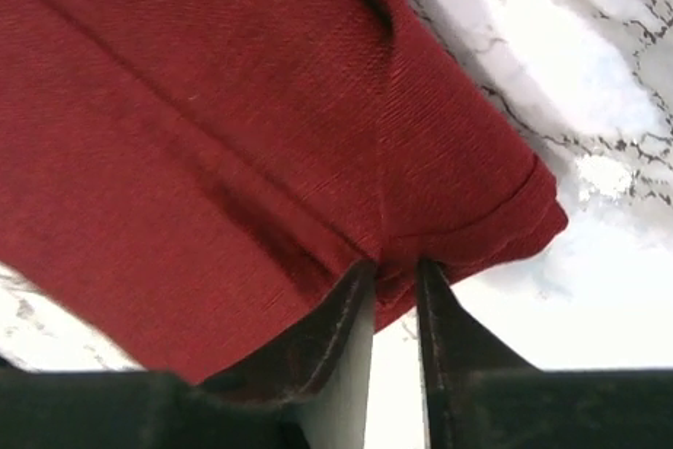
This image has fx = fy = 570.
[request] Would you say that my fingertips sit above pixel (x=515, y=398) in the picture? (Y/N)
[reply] Y
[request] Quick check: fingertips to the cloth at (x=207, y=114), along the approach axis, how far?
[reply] roughly 3.1 cm
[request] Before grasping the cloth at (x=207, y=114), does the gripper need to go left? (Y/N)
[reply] Y
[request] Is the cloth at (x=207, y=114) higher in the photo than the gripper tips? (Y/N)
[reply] Y
